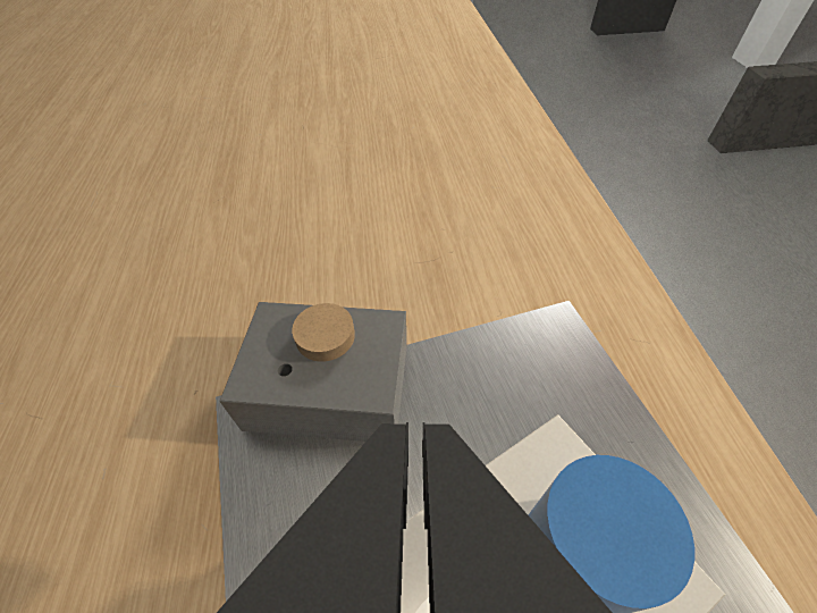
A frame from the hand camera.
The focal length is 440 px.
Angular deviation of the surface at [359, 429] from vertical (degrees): 0
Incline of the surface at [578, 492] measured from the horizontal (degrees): 0
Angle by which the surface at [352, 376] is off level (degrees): 0
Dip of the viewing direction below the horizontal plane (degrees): 51
